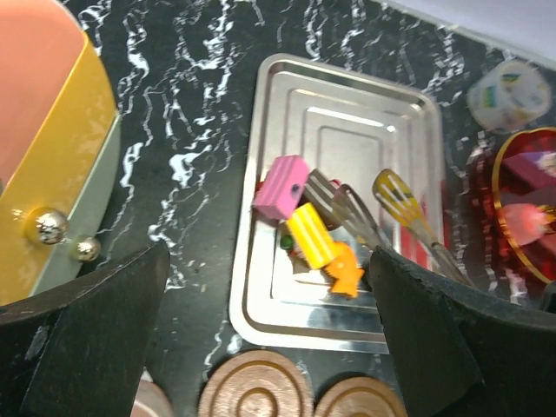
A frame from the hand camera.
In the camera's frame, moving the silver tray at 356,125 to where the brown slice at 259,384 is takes 0.122 meters left, 0.277 meters down and 0.119 meters back.
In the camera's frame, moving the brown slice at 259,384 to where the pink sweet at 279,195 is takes 0.019 meters right, 0.181 meters up and 0.015 meters forward.
